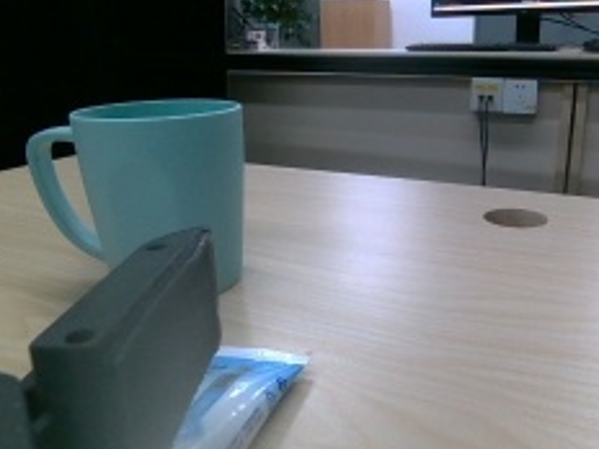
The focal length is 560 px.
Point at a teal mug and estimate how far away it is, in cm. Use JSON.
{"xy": [158, 148], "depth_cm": 26.5}
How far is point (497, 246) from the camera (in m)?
0.39
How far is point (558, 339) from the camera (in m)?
0.27
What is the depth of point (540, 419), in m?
0.21
